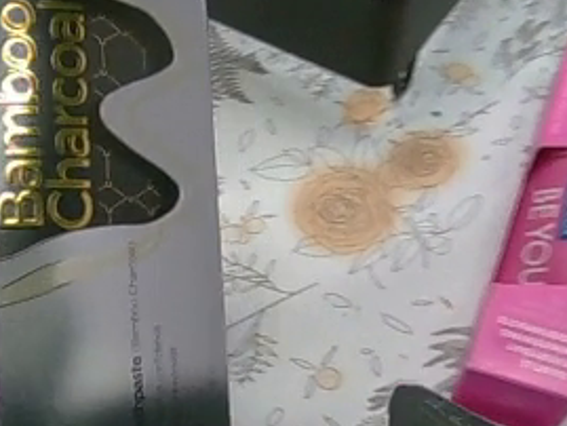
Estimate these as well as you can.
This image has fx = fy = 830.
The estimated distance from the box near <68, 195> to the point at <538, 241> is 23 centimeters.
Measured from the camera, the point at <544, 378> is 28 centimeters away.
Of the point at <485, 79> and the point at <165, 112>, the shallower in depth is the point at <165, 112>.
